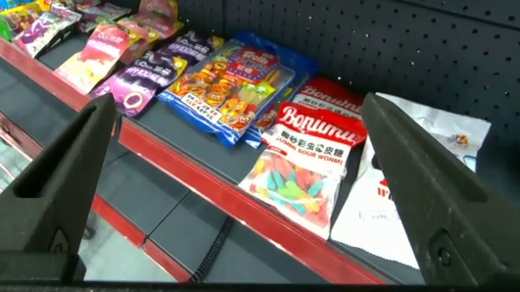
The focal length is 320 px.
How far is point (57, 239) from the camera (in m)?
0.080
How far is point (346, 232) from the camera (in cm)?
38.9
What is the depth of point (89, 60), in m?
0.633
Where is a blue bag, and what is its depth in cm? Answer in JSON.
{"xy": [237, 76], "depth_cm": 55.4}
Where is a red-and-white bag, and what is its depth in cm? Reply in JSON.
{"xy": [307, 151], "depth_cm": 43.7}
